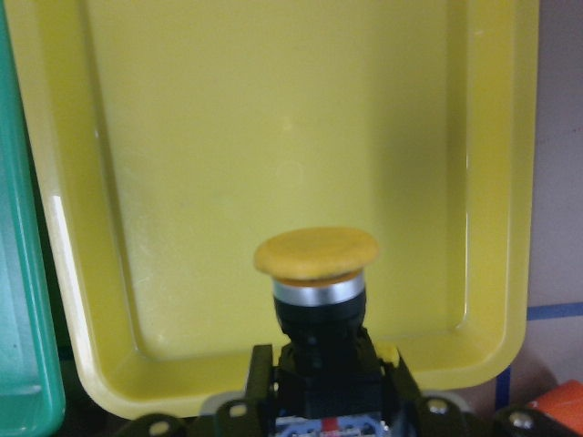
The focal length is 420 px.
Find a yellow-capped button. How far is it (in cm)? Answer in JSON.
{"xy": [311, 254], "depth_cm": 13.3}
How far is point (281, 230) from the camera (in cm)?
26.2
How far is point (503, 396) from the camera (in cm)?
29.9
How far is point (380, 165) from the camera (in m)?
0.257
